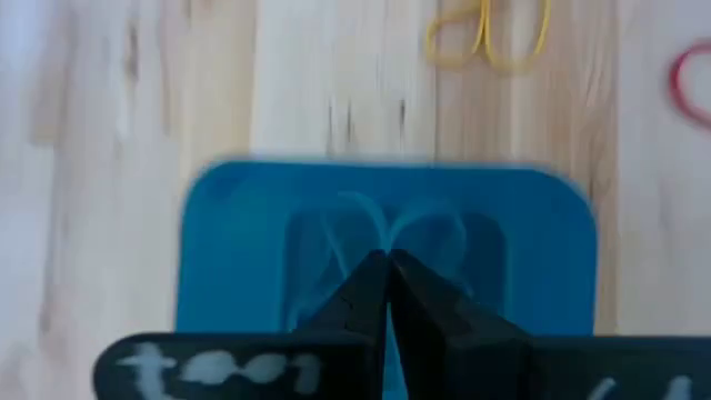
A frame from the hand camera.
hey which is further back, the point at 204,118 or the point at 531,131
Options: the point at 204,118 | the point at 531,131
the point at 204,118
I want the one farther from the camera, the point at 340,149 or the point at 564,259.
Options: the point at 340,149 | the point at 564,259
the point at 340,149
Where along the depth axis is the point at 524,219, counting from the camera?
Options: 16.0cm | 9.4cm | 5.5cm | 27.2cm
16.0cm
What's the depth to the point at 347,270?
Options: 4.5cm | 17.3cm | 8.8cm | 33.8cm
17.3cm
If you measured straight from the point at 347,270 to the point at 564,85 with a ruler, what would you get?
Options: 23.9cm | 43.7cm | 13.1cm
13.1cm
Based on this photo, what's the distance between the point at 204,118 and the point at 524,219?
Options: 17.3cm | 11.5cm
17.3cm
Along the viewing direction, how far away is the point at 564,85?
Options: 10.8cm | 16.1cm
16.1cm
